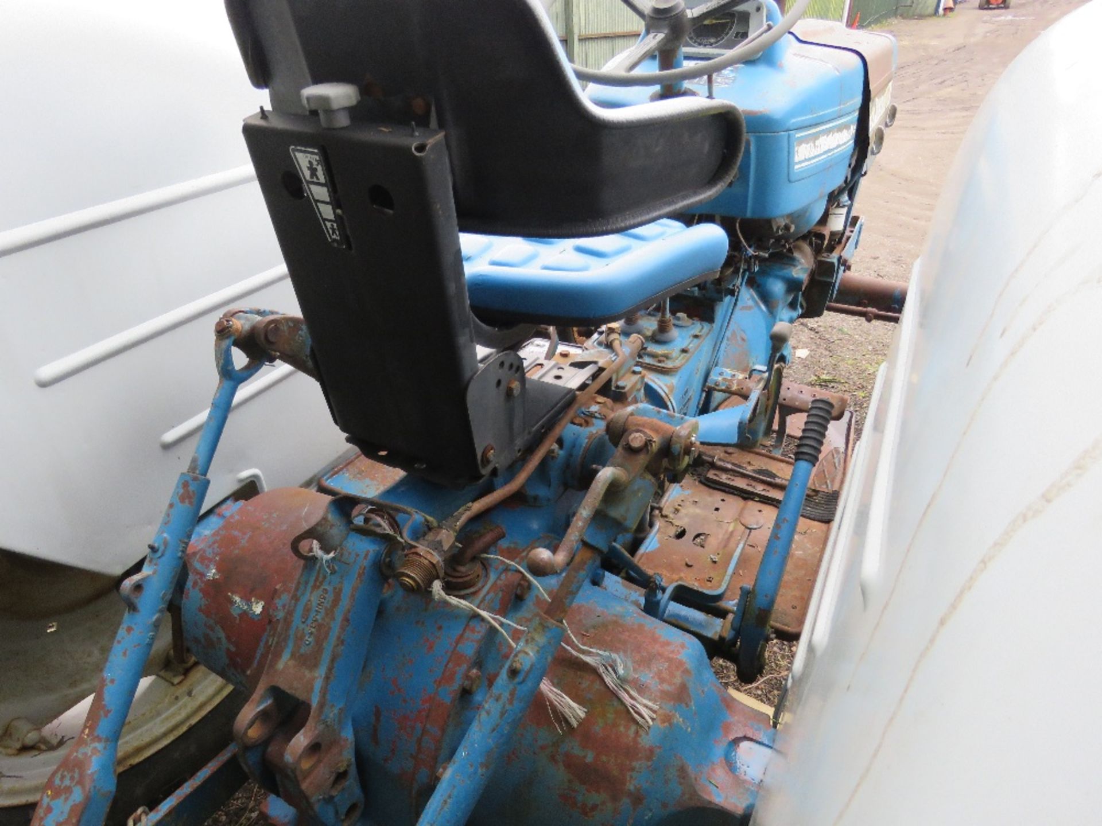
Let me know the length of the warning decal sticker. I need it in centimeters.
13 cm
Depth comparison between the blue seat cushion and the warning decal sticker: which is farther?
the blue seat cushion
